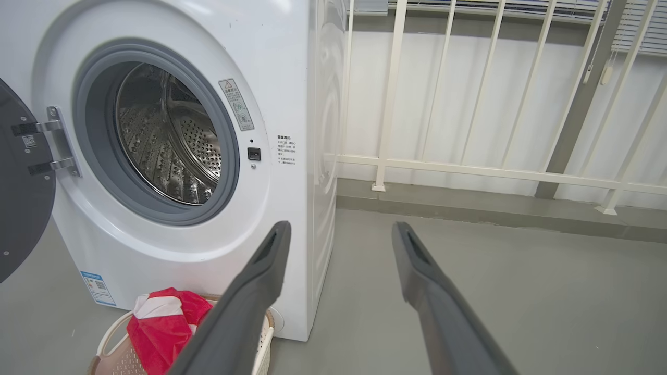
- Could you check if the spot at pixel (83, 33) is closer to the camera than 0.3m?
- No.
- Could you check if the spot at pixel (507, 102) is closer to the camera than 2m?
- Yes.
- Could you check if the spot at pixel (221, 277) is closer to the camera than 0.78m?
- Yes.
